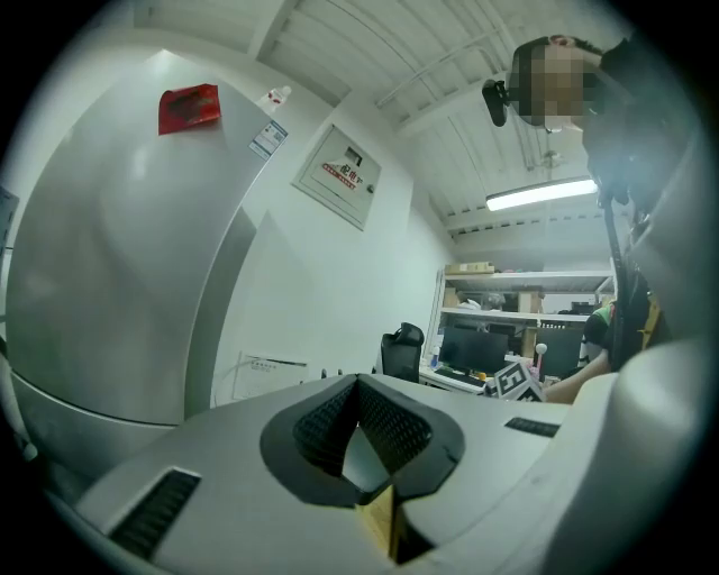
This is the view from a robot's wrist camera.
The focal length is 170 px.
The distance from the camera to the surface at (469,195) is 1.80 metres.
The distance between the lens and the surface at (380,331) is 1.07 metres.
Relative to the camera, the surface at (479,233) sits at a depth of 2.32 metres.
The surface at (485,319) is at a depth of 1.83 metres.
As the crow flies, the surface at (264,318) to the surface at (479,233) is 3.03 metres.
